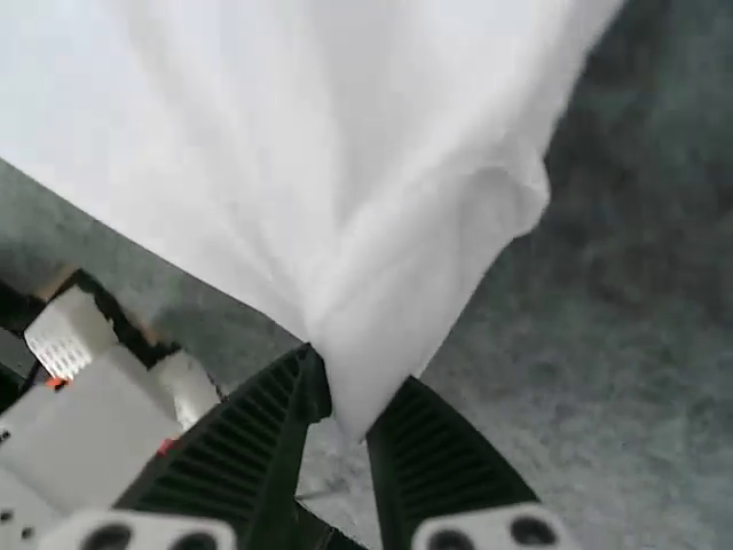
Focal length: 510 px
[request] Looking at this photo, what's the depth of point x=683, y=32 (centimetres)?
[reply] 8.5 cm
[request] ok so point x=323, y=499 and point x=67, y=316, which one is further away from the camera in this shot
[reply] point x=323, y=499
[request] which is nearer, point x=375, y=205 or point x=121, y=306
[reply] point x=375, y=205
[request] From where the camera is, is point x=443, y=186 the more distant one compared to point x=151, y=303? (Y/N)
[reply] N
